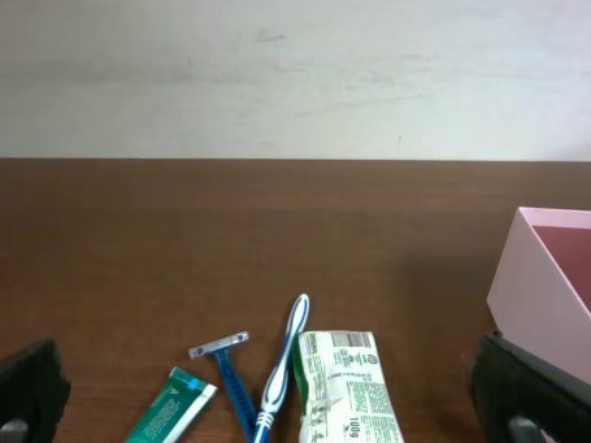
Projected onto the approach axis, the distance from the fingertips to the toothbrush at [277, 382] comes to 0.129 m.
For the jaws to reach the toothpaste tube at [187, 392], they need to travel 0.055 m to the left, 0.157 m down and 0.124 m forward.
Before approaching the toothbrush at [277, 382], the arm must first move 0.004 m to the right and 0.153 m down.
